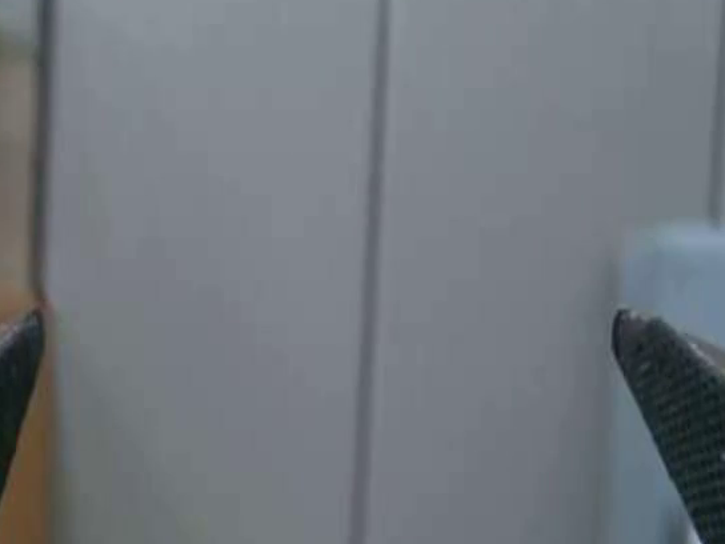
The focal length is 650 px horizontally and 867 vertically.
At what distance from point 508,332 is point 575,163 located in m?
0.22

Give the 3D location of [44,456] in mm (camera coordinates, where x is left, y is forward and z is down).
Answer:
(546, 1042, 238)

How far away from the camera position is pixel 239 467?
106.5 centimetres

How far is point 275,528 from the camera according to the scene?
107.1 cm

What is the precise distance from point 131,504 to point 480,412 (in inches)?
23.51

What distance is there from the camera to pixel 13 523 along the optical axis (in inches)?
36.93

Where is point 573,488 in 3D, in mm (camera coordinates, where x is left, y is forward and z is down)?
(-336, 1090, 264)

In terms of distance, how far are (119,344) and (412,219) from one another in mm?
511

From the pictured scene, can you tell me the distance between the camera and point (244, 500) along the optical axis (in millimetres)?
1067

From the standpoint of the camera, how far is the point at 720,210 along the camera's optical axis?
1.08m

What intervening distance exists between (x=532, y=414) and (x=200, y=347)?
1.792 ft

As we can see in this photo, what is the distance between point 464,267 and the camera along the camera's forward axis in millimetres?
1069

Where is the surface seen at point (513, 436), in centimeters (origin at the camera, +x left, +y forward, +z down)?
(-24.0, 108.3, 20.1)

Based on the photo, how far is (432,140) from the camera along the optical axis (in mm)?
1060

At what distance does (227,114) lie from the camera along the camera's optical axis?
3.429ft

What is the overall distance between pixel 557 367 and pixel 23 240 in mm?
897

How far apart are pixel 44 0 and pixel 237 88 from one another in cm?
34.5

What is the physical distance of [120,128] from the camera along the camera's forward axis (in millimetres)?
1039
